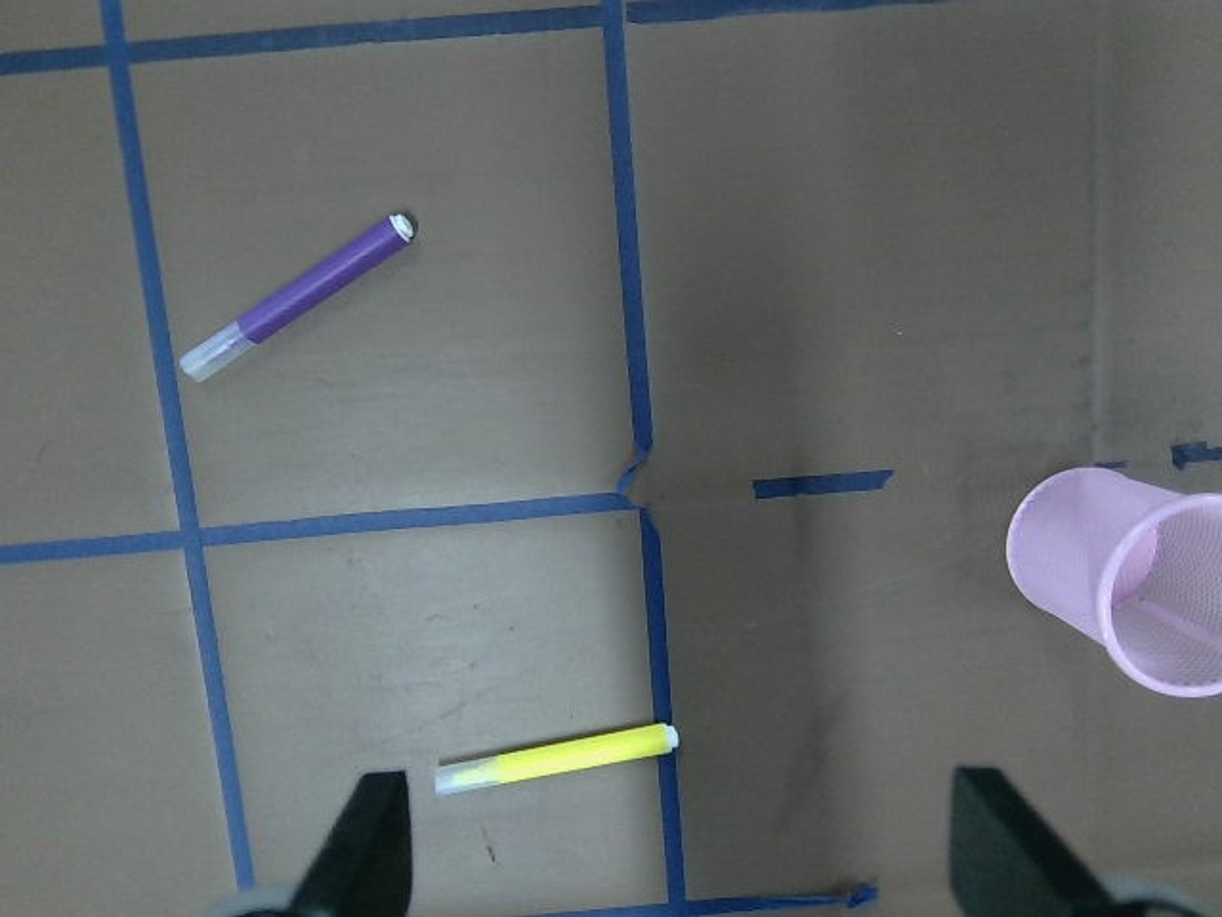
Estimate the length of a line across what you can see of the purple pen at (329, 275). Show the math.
Physical span ≈ 13.8 cm
Edges: (185, 372), (411, 221)
Apparent span = √((411 − 185)² + (372 − 221)²) = 272 px
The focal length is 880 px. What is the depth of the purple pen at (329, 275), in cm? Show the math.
Depth = focal length × physical span / apparent span = 880 × 13.8 / 272 = 44.6 cm
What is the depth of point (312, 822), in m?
0.487
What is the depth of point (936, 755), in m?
0.489
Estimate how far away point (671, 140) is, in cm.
43.5
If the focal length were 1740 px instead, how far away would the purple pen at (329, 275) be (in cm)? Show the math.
Depth = focal length × physical span / apparent span = 1740 × 13.8 / 272 = 88.3 cm
